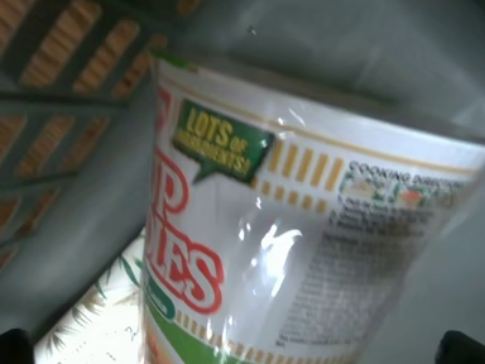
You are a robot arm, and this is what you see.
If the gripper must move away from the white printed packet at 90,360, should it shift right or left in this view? right
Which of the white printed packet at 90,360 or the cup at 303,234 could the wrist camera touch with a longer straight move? the white printed packet
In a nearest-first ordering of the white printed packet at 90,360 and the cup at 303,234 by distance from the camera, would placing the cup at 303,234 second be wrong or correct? wrong
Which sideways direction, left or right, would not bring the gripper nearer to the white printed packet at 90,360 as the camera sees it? right
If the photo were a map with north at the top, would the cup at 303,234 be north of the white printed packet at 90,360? yes
